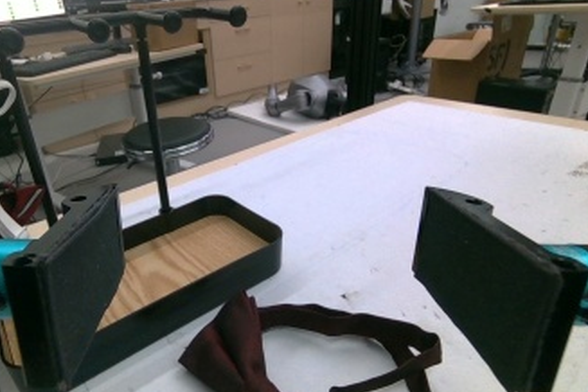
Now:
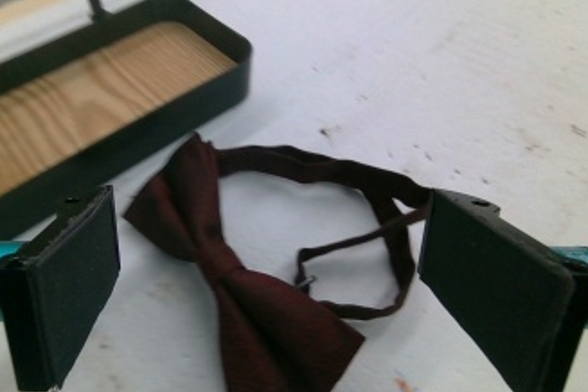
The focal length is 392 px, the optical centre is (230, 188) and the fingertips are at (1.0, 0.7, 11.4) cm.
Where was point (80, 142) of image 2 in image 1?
[145, 302]
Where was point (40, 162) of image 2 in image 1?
[113, 317]
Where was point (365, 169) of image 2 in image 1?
[380, 321]
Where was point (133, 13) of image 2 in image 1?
[190, 208]
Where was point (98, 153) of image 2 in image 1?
[159, 311]
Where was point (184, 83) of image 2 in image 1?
[228, 258]
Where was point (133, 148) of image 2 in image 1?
[189, 307]
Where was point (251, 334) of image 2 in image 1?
out of view
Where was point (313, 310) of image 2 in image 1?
out of view
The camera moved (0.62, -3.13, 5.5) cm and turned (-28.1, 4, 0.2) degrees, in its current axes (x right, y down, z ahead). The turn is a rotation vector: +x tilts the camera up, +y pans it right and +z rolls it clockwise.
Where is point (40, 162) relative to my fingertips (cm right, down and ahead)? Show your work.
Same point in image 1: (113, 317)
Lens distortion: small
Corrected for the turn = (113, 317) rotated by (28.1, -4, -0.2) degrees = (87, 121)
Parallax in x = 87 - 40 = 47 px
Pixels from centre = 87 - 230 = -143 px
Depth = (focal length * move right - pixels from centre * move ahead) / parallax = (392 * 0.62 - (-143) * 5.5) / 47 = (243.04 - (-786.5)) / 47 = 1029.54 / 47 = 21.9 cm
Right of the camera = (x - centre x) * depth / focal length = (40 - 230) * 21.9 / 392 = -10.6 cm
Down from the camera = (y - centre y) * depth / focal length = (162 - 188) * 21.9 / 392 = -1.5 cm
Offset = (right, down, depth) - fingertips = (-10.6, -1.5, 21.9) - (1.0, 0.7, 11.4) = (-11.6, -2.2, 10.5) cm
Would closing now pinch that exact spot? no
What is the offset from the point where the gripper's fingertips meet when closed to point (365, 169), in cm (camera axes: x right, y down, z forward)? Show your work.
Same point in image 1: (380, 321)
Lens distortion: small
Corrected for the turn = (380, 321) rotated by (28.1, -4, -0.2) degrees = (344, 122)
Parallax in y = 122 - 169 = -47 px
Pixels from centre = 122 - 188 = -66 px
Depth = (focal length * move down - pixels from centre * move ahead) / parallax = (392 * (-3.13) - (-66) * 5.5) / (-47) = (-1226.96 - (-363)) / (-47) = -863.96 / (-47) = 18.4 cm
Right of the camera = (x - centre x) * depth / focal length = (365 - 230) * 18.4 / 392 = 6.3 cm
Down from the camera = (y - centre y) * depth / focal length = (169 - 188) * 18.4 / 392 = -0.9 cm
Offset = (right, down, depth) - fingertips = (6.3, -0.9, 18.4) - (1.0, 0.7, 11.4) = (5.3, -1.6, 7.0) cm
Would closing now pinch that exact spot? no
